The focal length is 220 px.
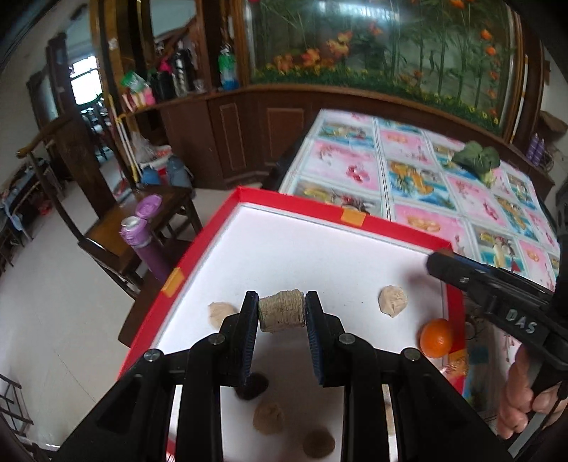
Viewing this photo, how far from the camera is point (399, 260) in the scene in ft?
0.705

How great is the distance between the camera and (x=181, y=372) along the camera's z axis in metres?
0.063

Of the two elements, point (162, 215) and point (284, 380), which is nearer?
point (284, 380)

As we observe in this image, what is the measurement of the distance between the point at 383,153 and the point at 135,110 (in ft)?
5.808

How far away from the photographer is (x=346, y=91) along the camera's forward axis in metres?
0.963

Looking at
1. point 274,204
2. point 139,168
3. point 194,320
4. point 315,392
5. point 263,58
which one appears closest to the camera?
point 315,392

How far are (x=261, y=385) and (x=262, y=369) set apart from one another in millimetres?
13

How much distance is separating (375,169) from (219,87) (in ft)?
4.270

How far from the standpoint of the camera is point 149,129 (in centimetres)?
144.6

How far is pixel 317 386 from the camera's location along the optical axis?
137mm

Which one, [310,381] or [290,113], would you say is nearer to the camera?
[310,381]

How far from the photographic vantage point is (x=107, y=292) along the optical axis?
3.326 feet

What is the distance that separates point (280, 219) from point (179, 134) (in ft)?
4.764

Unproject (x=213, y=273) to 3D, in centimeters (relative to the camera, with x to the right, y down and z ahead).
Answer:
(-6.6, 3.2, 20.3)

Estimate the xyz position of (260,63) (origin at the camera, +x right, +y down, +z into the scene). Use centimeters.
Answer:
(-13.1, -110.1, 102.7)

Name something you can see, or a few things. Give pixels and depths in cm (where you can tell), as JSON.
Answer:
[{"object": "tan ridged chunk", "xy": [282, 314], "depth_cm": 11.0}, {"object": "wooden chair", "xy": [108, 234], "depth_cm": 64.8}, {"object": "dark fruit", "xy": [253, 385], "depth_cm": 13.6}, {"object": "red-rimmed white tray", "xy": [351, 216], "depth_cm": 22.8}, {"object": "green leafy vegetable", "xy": [477, 160]}]

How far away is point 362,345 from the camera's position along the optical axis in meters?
0.070

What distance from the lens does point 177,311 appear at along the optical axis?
0.175 m
